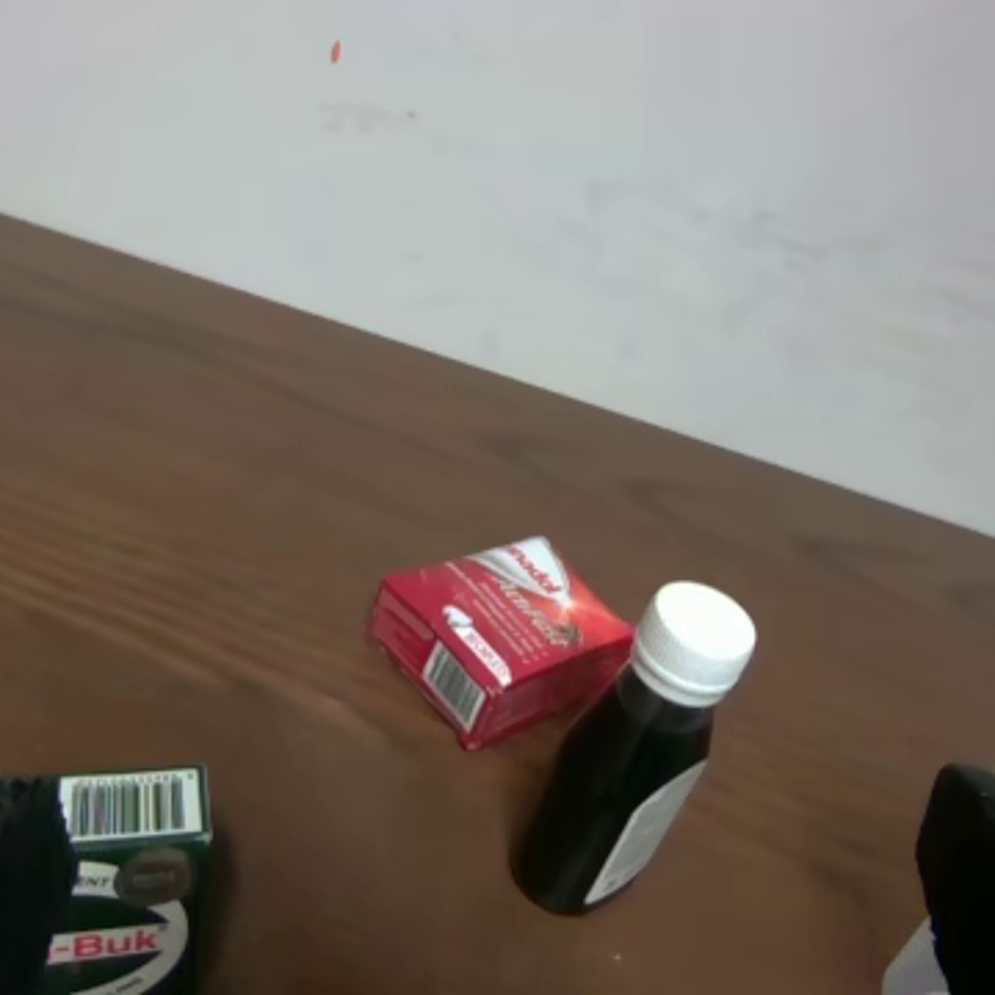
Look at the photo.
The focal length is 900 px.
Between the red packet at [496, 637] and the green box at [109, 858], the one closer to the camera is the green box.
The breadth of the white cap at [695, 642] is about 3.0 cm.
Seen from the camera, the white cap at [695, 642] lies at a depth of 24.1 cm.
